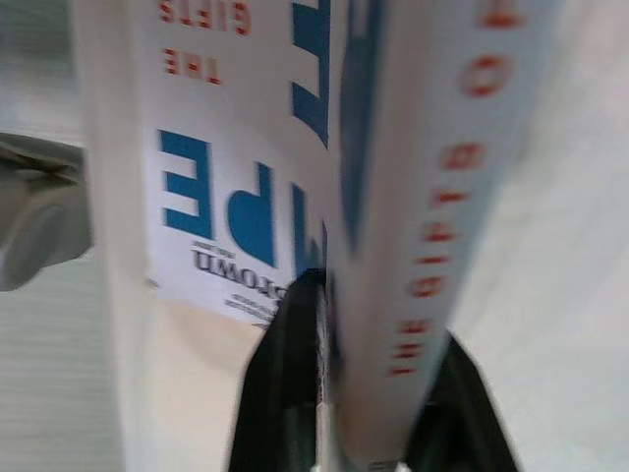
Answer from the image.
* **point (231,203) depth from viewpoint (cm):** 11.5
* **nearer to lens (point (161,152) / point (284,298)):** point (284,298)
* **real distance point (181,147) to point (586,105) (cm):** 12.0
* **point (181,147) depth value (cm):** 11.3
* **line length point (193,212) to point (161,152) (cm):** 1.9
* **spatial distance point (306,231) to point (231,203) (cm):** 2.5
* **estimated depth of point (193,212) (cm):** 12.0
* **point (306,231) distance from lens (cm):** 10.7
